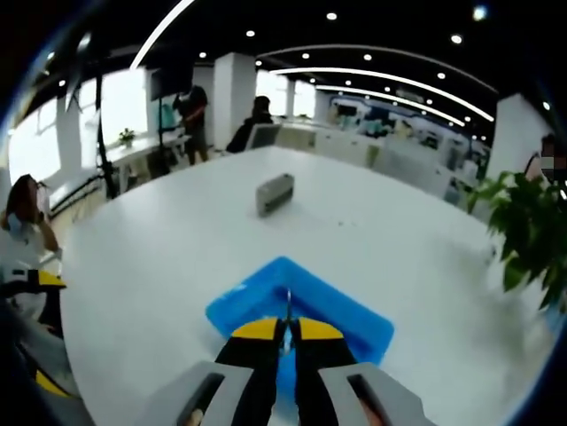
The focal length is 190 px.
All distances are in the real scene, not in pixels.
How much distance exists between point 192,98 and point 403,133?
4.784 m

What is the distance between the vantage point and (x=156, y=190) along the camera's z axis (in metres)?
0.517

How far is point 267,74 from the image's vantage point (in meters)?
3.738

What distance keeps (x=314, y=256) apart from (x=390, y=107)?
5.513 meters

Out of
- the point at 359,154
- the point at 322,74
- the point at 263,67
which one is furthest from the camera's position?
the point at 322,74

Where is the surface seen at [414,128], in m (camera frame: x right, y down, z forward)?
(3.333, -2.545, 3.562)

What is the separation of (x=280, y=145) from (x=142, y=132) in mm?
3028

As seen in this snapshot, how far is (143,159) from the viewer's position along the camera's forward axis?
1.975m

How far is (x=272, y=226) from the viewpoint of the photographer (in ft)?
1.274

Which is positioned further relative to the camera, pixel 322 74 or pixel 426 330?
pixel 322 74

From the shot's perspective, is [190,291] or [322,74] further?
[322,74]

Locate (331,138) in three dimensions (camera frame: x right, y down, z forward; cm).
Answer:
(60.9, -116.2, 226.8)

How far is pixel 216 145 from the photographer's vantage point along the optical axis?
3.624m

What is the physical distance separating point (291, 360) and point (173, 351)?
5.59 inches

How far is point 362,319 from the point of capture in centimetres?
18.0

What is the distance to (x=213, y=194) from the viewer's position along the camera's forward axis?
1.628ft

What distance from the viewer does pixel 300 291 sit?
0.766 ft

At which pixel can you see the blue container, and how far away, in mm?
[354, 321], 188 mm

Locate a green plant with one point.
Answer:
(524, 222)
